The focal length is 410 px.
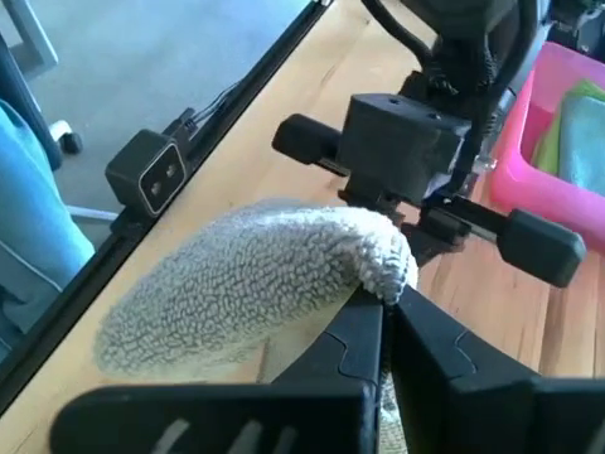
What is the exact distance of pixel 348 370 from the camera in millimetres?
61

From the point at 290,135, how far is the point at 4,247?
1.818ft

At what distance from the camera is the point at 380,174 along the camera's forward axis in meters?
0.200

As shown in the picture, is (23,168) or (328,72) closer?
(328,72)

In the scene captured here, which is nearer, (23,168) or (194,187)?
(194,187)

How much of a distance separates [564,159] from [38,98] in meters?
1.531

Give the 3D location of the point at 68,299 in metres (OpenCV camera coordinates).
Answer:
(-0.157, 0.049, 0.295)

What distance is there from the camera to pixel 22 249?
0.627 metres

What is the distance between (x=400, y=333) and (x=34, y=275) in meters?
0.698

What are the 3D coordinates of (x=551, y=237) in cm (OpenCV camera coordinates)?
(13.2, 0.6, 20.4)

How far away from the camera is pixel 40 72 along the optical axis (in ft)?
3.054

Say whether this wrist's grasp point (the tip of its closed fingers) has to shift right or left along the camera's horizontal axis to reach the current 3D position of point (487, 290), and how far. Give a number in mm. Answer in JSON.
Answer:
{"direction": "right", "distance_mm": 132}

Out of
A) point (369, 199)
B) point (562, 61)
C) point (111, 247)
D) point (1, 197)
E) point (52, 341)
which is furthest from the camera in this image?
point (1, 197)

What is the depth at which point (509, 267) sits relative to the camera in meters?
0.340

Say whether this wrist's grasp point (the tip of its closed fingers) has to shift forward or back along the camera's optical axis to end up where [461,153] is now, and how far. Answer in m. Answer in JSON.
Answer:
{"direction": "forward", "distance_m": 0.104}

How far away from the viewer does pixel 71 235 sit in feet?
2.224

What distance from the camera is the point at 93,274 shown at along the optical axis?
1.001 feet

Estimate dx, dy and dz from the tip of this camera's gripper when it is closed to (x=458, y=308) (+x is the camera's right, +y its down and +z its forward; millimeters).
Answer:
(102, 47, 209)

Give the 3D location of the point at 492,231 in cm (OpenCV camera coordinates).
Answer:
(10.5, 0.2, 21.7)

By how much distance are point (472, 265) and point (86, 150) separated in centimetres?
128.2

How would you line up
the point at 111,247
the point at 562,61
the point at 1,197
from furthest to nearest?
the point at 1,197
the point at 562,61
the point at 111,247

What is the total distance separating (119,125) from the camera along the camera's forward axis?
137.2 centimetres

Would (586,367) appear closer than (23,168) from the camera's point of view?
Yes

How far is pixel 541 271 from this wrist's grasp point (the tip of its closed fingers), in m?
0.152

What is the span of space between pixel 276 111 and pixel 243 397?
0.387 m

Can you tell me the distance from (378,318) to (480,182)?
34.6 cm

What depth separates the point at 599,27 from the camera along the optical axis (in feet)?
1.361
